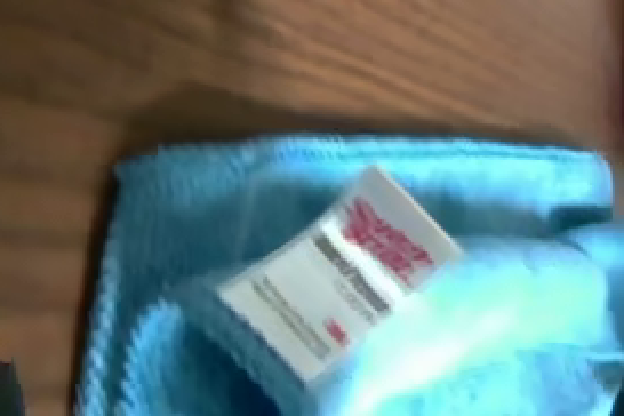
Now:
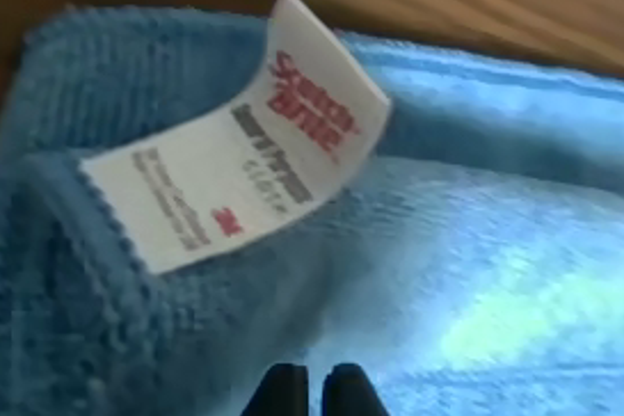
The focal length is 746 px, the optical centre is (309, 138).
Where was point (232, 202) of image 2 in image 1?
[333, 313]
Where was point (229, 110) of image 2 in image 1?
[311, 239]
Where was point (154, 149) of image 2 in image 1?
[265, 277]
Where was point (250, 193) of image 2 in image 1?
[342, 304]
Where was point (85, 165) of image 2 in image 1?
[225, 297]
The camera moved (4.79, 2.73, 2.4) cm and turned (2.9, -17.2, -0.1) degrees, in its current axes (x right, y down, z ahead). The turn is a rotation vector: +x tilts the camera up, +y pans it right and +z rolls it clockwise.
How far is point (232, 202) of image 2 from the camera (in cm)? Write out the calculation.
Same point in image 1: (333, 313)
Lens distortion: small
Corrected for the turn = (333, 313) rotated by (-2.9, 17.2, 0.1) degrees = (568, 365)
Disparity in x = 568 - 232 = 336 px
Pixels from centre = 568 - 309 = 259 px
Depth = (focal length · move right - pixels from centre · move ahead) / disparity = (746 · 4.79 - 259 · 2.4) / 336 = (3573.34 - 621.6) / 336 = 2951.74 / 336 = 8.8 cm
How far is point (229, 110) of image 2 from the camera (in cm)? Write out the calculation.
Same point in image 1: (311, 239)
Lens distortion: small
Corrected for the turn = (311, 239) rotated by (-2.9, 17.2, 0.1) degrees = (543, 284)
Disparity in x = 543 - 229 = 314 px
Pixels from centre = 543 - 309 = 234 px
Depth = (focal length · move right - pixels from centre · move ahead) / disparity = (746 · 4.79 - 234 · 2.4) / 314 = (3573.34 - 561.6) / 314 = 3011.74 / 314 = 9.6 cm
